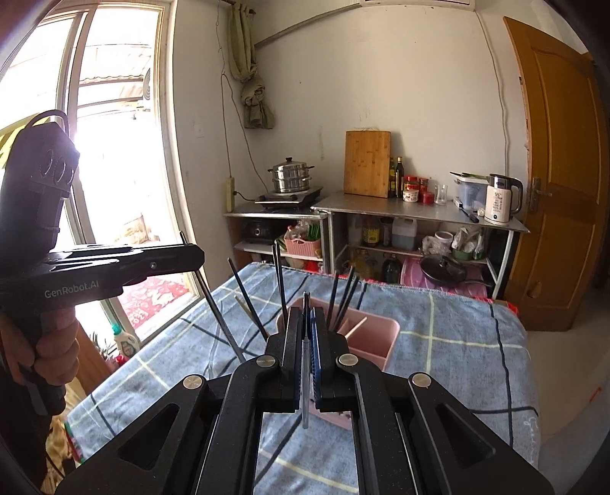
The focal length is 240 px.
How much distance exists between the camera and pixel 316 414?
0.280m

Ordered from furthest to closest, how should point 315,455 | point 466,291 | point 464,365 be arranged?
point 466,291 → point 464,365 → point 315,455

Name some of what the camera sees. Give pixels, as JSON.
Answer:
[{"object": "window", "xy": [95, 133]}]

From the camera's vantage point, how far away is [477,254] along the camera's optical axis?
3.853 ft

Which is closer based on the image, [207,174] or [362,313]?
[362,313]

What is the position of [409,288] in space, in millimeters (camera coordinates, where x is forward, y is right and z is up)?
(527, 257, -79)

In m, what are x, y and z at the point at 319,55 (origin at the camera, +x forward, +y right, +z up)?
(1.206, 0.111, 1.420)

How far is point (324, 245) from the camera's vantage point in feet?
4.335

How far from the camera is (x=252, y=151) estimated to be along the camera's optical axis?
1.623 m

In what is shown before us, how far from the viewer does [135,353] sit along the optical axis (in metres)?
0.977

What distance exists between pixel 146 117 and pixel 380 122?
2933 millimetres

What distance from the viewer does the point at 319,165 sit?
159.1 centimetres

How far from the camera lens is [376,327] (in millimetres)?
277

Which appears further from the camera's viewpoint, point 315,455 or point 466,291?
point 466,291

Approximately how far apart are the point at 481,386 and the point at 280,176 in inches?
55.34

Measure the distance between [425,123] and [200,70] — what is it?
1.459 meters

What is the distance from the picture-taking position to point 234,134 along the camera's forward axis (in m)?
1.437

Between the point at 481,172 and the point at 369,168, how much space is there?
0.760m
